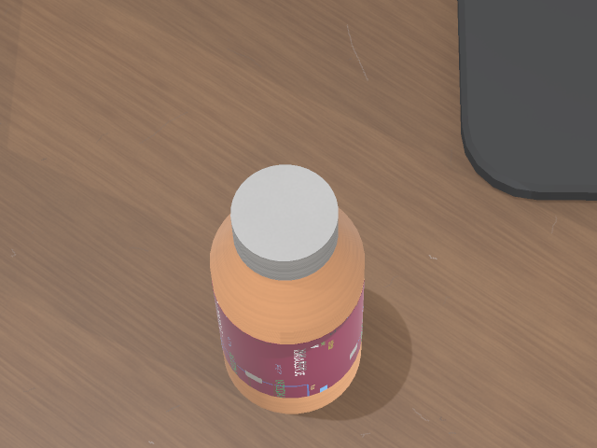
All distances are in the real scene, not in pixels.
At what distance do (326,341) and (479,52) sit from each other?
0.479ft

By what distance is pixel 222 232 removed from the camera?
50.1cm

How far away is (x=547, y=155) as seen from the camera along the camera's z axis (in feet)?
1.924

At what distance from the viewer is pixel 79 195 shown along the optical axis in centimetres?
59.4

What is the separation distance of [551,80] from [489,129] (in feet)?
0.097

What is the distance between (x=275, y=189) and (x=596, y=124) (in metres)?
0.158

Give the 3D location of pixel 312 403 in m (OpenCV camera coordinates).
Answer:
(0.004, 0.058, 0.552)

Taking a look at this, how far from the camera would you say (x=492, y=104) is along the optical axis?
596 mm

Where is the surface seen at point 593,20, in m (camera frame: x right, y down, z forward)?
(0.105, -0.072, 0.610)

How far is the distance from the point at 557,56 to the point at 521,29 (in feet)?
0.054

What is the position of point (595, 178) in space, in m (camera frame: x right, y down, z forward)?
(0.101, -0.015, 0.582)

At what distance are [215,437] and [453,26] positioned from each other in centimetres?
17.6

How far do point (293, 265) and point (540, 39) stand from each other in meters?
0.177

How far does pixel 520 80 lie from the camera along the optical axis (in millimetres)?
600

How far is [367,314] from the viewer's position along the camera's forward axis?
22.56 inches

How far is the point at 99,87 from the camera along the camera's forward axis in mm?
613

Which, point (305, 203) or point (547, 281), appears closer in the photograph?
point (305, 203)

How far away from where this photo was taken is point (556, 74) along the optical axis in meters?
0.600

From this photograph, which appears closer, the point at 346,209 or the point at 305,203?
the point at 305,203

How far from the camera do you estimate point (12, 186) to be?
0.596 meters

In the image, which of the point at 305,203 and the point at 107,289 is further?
the point at 107,289
